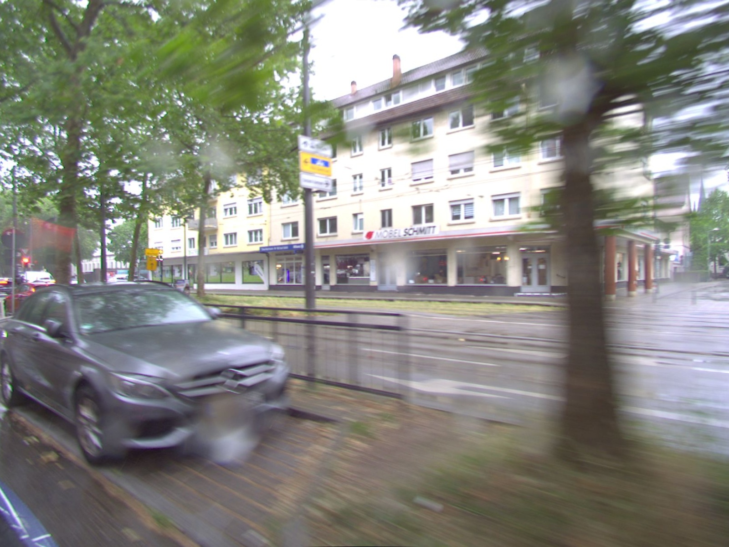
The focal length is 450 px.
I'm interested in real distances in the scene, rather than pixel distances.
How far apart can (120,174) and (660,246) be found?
32353 mm

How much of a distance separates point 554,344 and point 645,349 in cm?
164

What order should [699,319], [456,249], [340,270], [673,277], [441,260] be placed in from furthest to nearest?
[673,277]
[340,270]
[441,260]
[456,249]
[699,319]

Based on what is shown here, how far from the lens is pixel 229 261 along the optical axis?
143 feet

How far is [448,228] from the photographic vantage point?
27.9 m

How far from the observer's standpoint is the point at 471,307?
21410 mm

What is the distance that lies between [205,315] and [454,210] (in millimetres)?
24439

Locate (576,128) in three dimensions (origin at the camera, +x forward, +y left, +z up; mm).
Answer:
(2775, -1297, 862)

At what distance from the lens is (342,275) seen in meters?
37.4

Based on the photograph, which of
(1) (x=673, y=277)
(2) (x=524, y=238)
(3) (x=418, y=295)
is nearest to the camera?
(2) (x=524, y=238)

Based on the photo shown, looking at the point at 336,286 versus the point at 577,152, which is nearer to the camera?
the point at 577,152

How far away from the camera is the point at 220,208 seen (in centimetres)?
4466

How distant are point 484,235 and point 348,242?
10390 mm

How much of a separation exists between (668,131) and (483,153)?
1.51m

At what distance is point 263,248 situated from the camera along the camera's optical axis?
132ft

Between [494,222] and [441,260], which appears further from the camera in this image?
[441,260]

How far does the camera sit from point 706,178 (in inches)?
123

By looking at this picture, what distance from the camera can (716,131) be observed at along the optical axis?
290 centimetres

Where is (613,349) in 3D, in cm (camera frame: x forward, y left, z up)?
(860, -470, -140)

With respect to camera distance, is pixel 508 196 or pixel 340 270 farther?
pixel 340 270

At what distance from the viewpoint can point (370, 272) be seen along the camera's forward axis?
32.0m

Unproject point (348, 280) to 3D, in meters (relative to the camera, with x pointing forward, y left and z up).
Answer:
(37.23, 1.33, -0.56)

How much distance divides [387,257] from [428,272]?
319cm
